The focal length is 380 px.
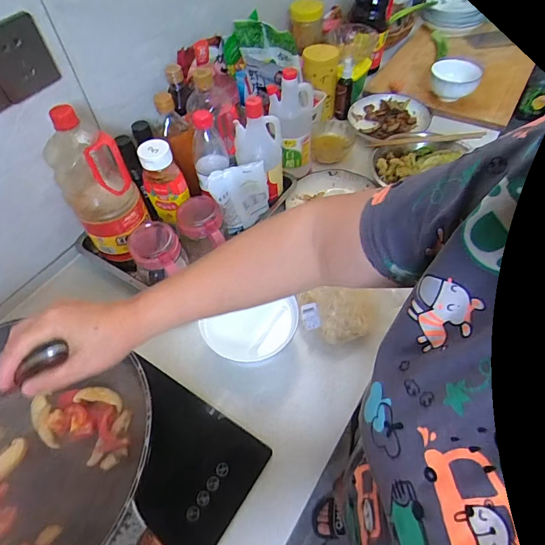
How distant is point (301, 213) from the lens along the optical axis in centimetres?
37.2

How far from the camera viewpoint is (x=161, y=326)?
1.188ft

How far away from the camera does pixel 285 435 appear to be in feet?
1.768

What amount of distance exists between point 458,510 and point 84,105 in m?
0.729

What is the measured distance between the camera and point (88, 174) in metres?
0.594

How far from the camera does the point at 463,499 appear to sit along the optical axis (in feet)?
0.747

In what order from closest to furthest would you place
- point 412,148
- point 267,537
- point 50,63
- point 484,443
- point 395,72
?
1. point 484,443
2. point 267,537
3. point 50,63
4. point 412,148
5. point 395,72

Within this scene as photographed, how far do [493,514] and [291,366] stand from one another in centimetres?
39.7

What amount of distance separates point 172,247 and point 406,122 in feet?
2.260

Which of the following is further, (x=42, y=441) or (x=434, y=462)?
(x=42, y=441)

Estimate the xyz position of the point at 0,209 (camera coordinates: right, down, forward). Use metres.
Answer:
(-0.425, -0.099, 0.600)

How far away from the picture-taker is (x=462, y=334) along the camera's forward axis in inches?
10.13

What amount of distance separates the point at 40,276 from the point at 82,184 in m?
0.216

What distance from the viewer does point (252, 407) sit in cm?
56.8

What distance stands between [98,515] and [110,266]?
1.311ft

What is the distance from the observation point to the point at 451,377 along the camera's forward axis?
24.9 cm

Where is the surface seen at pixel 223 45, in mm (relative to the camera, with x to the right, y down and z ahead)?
(-105, -485, 821)

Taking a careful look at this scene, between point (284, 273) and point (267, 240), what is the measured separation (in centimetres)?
3.6

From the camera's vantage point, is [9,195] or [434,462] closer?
[434,462]

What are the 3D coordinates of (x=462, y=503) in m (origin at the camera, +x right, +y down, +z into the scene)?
(0.112, 0.136, 0.227)

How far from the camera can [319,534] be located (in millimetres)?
1116

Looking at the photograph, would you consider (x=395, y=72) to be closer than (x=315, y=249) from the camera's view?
No

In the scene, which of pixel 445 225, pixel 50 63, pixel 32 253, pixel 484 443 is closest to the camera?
pixel 484 443
